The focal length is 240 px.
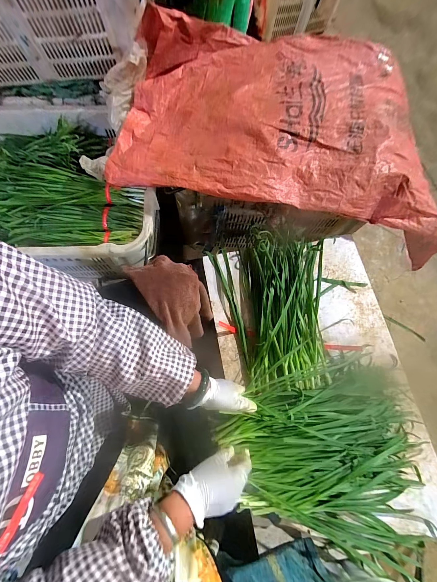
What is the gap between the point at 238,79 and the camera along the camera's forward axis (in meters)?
0.741

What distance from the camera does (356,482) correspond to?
18.76 inches

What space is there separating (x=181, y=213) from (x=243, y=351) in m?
0.484

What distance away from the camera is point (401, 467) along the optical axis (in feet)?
1.674

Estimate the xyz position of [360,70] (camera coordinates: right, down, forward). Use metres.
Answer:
(0.402, -0.630, 0.782)

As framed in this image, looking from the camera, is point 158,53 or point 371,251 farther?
point 371,251

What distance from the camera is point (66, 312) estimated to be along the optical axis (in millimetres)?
300

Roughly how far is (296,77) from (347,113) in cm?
19.4

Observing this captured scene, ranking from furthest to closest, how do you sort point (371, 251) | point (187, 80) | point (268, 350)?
1. point (371, 251)
2. point (187, 80)
3. point (268, 350)

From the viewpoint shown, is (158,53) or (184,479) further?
(158,53)

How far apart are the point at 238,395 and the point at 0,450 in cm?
34.2

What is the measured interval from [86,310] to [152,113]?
644mm

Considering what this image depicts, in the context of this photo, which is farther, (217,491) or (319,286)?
(319,286)

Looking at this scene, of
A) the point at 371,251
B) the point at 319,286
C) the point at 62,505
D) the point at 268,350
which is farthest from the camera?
the point at 371,251

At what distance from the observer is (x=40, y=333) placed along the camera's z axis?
275 millimetres

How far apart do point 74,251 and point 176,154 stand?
0.349 m

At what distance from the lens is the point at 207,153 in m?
0.625

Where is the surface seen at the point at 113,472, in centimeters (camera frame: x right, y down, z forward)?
(-20.9, 36.0, 44.3)

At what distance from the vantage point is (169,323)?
1.332 ft

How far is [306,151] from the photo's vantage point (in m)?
0.650

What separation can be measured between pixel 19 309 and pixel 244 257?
51.9cm

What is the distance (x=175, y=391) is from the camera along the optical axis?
1.258 feet

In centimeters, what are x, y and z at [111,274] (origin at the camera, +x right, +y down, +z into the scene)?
(-33.4, -4.6, 73.2)
